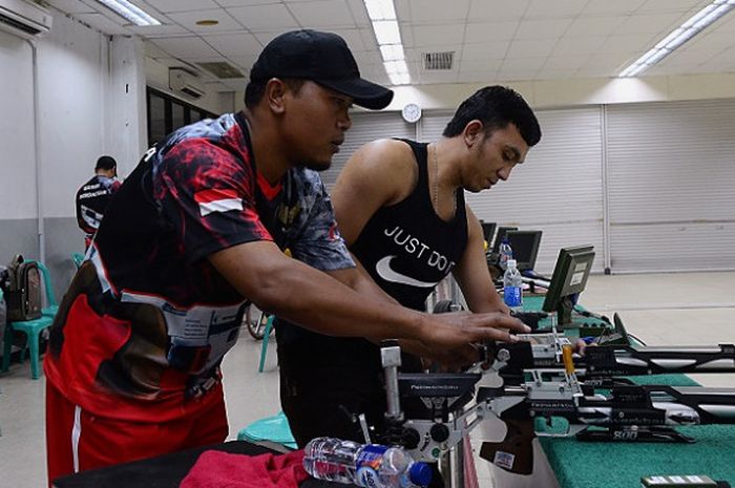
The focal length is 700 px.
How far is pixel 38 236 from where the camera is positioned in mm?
6227

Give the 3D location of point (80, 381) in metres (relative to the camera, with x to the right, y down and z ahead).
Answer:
(-0.49, 0.24, 1.20)

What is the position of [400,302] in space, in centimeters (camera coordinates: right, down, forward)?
(8, 15, 174)

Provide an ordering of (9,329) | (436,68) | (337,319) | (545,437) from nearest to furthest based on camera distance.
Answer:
1. (337,319)
2. (545,437)
3. (9,329)
4. (436,68)

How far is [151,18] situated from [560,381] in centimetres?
672

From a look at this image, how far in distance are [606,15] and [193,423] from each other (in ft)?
23.8

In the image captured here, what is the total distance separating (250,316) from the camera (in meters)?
6.63

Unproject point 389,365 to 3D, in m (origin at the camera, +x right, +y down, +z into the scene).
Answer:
(0.03, 0.18, 1.05)

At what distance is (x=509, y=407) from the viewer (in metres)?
1.31

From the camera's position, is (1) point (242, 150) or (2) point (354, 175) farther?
(2) point (354, 175)

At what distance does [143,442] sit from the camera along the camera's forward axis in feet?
3.93

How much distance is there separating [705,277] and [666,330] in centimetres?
498

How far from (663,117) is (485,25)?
16.5 ft

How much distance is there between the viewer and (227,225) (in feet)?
3.25

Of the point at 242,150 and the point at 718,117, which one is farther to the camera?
the point at 718,117

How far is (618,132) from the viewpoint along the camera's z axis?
11.3 metres

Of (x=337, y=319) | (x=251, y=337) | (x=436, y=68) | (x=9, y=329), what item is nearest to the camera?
(x=337, y=319)

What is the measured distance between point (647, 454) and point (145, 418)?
0.93 meters

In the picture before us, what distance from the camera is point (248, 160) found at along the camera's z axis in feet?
3.76

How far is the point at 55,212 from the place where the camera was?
6578 mm

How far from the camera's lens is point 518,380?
1.36 m

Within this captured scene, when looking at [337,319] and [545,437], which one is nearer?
[337,319]

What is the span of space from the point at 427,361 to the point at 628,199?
34.5 ft
